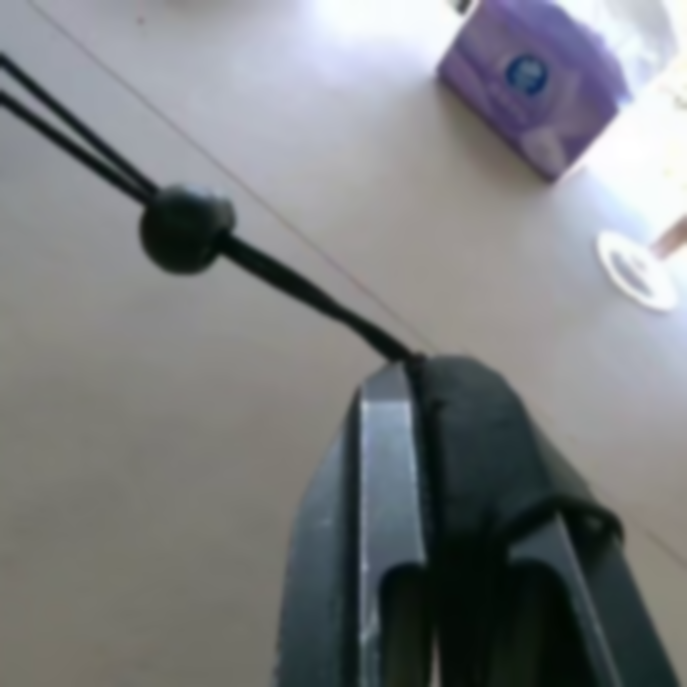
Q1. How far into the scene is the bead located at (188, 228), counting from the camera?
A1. Looks like 10.1 centimetres.

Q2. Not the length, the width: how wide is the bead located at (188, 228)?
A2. 1.4 centimetres wide.

